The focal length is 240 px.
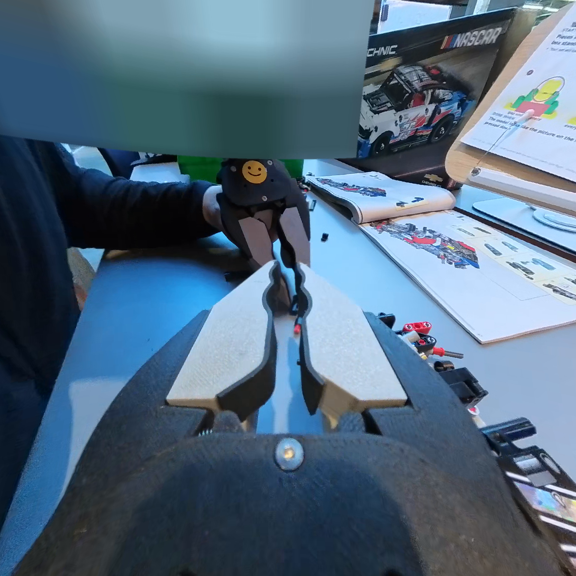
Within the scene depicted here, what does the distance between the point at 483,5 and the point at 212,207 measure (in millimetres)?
8332

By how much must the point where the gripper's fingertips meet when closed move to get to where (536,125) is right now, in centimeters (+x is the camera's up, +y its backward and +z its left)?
(20.9, -17.9, -34.2)

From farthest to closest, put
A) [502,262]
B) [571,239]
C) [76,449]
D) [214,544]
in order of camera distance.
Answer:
[571,239] → [502,262] → [76,449] → [214,544]

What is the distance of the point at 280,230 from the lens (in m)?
0.252

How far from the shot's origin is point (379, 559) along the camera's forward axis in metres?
0.038

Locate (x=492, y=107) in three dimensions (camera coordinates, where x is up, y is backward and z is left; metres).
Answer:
(0.280, -0.375, -0.318)

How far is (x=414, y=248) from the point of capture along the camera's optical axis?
337 mm

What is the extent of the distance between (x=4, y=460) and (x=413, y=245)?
437mm

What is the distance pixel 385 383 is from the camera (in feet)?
0.224

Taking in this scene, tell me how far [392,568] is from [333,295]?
0.079m

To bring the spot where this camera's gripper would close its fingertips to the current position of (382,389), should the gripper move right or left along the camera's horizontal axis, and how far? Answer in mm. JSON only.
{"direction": "right", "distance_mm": 26}

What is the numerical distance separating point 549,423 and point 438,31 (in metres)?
0.620

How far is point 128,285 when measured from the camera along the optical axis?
28.8 centimetres

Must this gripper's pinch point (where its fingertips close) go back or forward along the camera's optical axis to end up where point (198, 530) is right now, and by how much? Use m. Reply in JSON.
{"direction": "back", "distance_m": 0.113}

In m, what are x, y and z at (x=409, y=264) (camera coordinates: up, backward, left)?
(0.030, -0.309, -0.155)

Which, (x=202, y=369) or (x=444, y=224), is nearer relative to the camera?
(x=202, y=369)

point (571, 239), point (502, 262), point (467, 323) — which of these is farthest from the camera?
point (571, 239)

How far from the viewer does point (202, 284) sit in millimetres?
288

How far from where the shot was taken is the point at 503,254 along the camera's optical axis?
1.065ft

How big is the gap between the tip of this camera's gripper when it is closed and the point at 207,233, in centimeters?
24.4

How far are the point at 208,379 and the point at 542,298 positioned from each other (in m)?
0.351

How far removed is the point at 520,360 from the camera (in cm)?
20.5

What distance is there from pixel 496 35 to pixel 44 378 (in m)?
0.719

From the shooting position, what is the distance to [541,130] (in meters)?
0.326

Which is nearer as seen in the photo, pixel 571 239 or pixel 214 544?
pixel 214 544

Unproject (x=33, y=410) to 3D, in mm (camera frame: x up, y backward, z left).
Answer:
(-90, -178, 188)

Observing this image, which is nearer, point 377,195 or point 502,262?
point 502,262
